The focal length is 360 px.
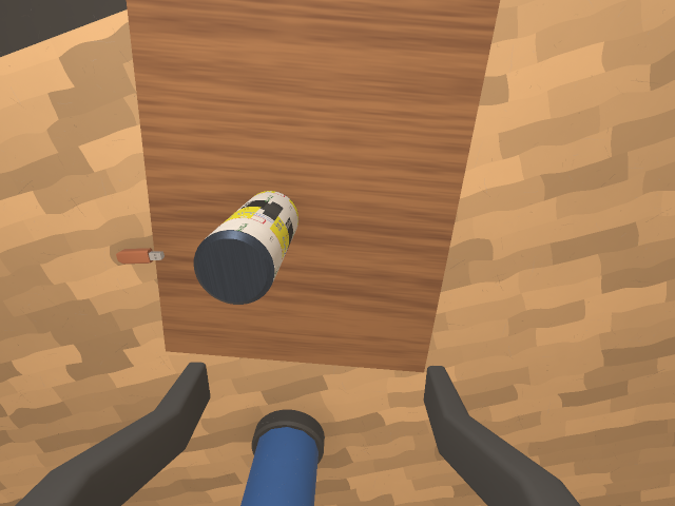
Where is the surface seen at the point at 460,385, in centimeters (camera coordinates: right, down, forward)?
(14.6, 15.7, 42.6)

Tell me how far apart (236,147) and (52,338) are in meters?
0.320

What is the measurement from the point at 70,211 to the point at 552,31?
0.471 meters

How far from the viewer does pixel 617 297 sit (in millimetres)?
379

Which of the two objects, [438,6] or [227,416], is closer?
[438,6]

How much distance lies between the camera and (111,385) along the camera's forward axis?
1.440 ft

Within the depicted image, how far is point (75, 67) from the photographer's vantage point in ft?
1.028

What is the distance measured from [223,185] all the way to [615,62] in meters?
0.359

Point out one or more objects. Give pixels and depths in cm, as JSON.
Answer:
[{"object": "can", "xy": [247, 249], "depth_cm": 22.5}, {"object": "plug", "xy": [139, 255], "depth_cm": 36.3}]

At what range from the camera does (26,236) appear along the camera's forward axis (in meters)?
0.372

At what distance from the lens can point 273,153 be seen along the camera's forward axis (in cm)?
33.4

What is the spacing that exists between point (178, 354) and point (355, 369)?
0.208m

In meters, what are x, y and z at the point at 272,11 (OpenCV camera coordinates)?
(-0.053, -0.198, 0.294)

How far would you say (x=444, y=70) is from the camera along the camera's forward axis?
30.6 cm

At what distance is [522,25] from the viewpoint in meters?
0.294

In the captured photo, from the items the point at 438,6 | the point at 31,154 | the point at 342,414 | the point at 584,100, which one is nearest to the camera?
the point at 438,6

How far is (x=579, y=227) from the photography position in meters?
0.353

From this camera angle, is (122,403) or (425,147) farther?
(122,403)
